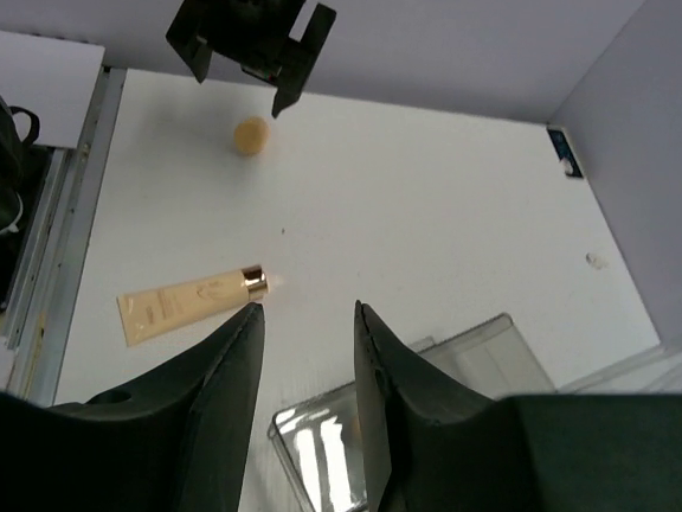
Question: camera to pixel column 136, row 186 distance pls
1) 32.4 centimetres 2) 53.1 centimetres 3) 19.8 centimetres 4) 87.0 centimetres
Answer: 2

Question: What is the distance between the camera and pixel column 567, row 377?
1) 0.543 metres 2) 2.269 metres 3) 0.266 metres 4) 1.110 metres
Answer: 1

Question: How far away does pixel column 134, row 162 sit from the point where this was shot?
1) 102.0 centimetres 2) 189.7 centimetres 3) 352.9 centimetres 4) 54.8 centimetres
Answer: 4

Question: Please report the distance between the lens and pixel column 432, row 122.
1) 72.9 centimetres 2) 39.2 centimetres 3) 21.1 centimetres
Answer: 1

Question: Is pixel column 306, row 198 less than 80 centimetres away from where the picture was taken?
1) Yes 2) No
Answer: 1

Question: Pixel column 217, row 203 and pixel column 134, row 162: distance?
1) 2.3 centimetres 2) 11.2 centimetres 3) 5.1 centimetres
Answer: 2

